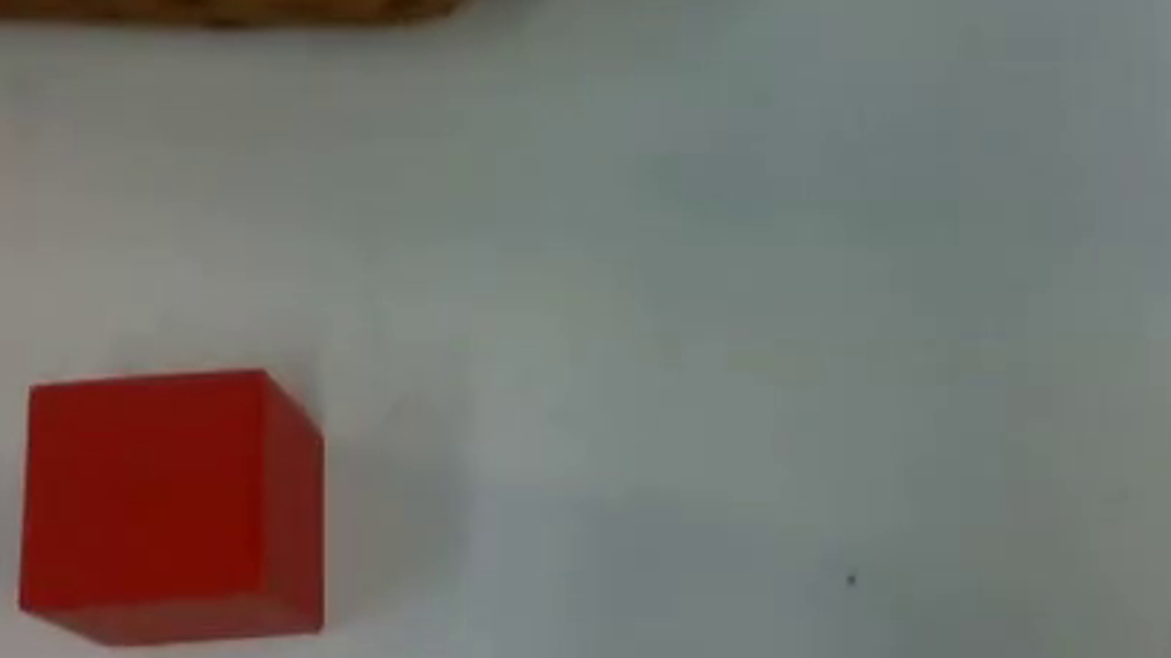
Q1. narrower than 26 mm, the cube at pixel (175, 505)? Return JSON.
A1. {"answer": false}

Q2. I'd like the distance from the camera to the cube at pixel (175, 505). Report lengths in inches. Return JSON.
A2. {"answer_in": 14.2}

